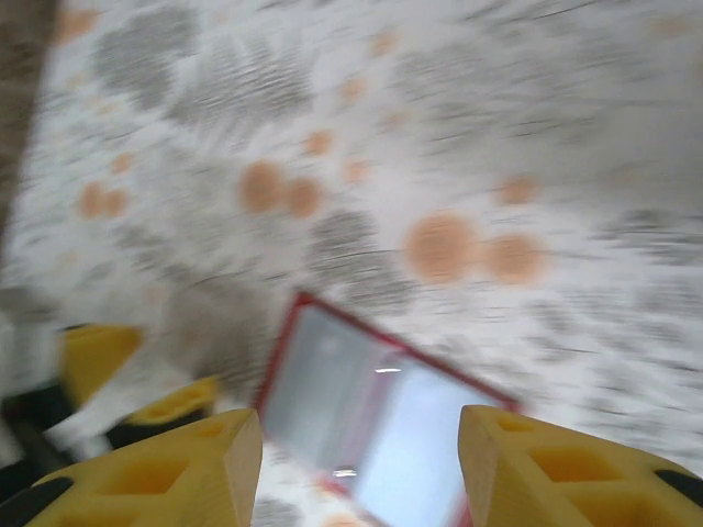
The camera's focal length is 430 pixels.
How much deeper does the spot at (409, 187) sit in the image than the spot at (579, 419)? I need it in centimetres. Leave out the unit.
5.4
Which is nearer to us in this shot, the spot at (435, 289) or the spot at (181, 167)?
spot at (435, 289)
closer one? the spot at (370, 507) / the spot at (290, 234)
spot at (370, 507)
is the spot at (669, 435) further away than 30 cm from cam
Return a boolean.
False
